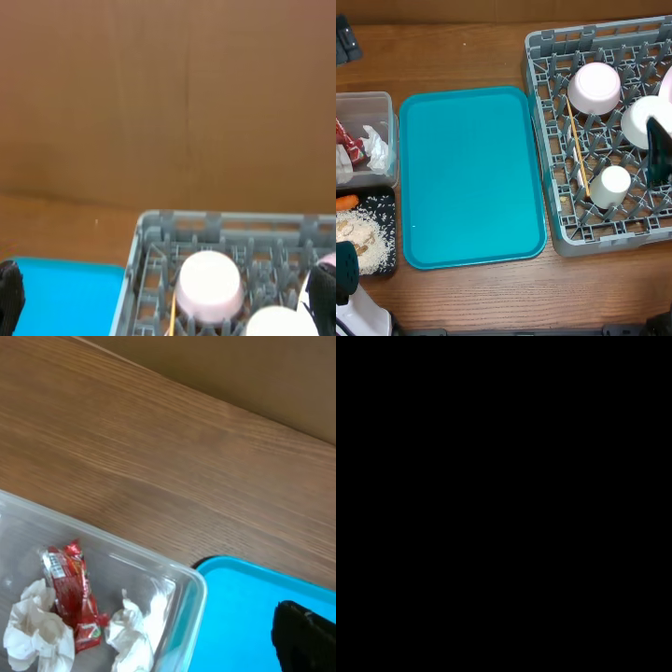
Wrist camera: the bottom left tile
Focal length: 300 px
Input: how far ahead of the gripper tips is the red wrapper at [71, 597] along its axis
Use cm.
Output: 20.0
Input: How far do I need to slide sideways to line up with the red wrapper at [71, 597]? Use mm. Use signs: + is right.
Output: -68
